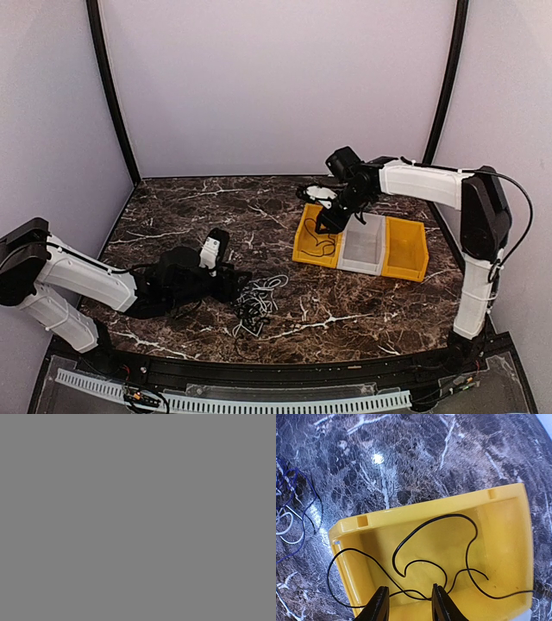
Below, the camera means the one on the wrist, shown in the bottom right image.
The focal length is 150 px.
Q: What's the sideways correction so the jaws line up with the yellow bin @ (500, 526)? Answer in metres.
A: 0.086 m right
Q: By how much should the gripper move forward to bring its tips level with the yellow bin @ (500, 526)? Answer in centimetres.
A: 4.7 cm
